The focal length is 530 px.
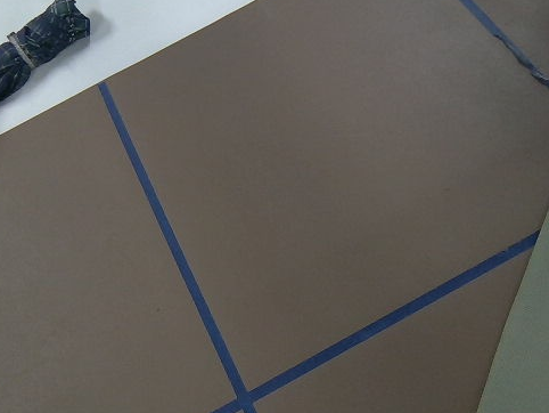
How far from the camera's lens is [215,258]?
0.516 metres

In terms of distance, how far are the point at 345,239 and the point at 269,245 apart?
0.074 meters

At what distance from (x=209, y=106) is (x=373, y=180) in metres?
0.200

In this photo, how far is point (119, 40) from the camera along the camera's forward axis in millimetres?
782

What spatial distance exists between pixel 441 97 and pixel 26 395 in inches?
19.60

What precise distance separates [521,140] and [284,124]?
0.768ft

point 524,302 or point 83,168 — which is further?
point 83,168

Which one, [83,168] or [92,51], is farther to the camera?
[92,51]

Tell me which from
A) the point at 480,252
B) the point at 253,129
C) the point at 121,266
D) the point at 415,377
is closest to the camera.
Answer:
the point at 415,377

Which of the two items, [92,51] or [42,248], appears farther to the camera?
[92,51]

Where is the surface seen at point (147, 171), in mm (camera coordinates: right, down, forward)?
(-136, -37, 568)

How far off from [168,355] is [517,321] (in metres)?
0.310

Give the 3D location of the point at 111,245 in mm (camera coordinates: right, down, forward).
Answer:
(-166, 40, 539)

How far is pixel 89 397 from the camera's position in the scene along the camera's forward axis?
0.481 metres

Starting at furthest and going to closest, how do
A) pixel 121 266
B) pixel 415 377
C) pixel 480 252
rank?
pixel 121 266
pixel 480 252
pixel 415 377

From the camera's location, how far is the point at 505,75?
0.543 meters

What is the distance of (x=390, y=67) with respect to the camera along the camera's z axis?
1.867ft

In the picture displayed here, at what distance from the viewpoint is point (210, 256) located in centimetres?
51.8

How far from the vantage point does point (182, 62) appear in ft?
2.027

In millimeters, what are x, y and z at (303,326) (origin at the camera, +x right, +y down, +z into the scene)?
(26, 109, 476)

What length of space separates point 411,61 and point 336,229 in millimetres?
206

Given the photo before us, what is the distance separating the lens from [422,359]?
44.8 centimetres

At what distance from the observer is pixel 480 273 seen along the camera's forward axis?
469 mm
